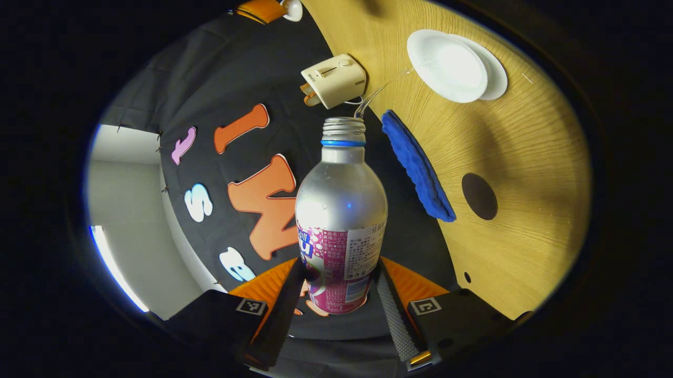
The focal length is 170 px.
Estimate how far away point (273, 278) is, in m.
0.098
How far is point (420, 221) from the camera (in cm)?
51.7
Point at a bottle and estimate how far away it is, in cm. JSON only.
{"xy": [342, 201], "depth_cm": 8.8}
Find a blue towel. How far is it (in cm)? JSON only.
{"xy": [412, 158], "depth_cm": 37.8}
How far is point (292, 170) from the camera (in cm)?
58.0
